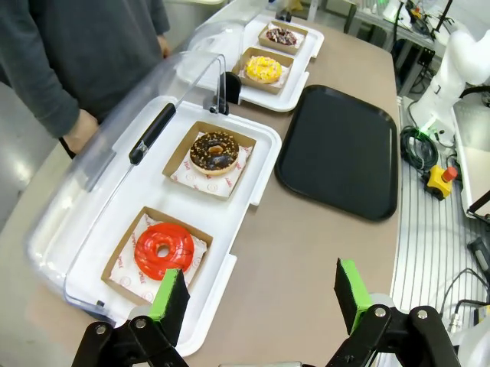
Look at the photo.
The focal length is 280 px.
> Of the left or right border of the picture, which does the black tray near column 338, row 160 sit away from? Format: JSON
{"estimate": "left"}
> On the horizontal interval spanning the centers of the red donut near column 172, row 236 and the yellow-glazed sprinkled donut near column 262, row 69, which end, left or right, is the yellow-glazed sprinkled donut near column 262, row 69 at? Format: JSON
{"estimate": "right"}
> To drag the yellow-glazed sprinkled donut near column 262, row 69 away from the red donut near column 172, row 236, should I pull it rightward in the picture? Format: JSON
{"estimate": "yes"}
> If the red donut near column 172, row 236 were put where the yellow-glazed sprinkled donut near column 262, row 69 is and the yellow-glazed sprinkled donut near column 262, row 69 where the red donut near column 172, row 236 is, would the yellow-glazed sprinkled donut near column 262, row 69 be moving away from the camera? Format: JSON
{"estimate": "no"}
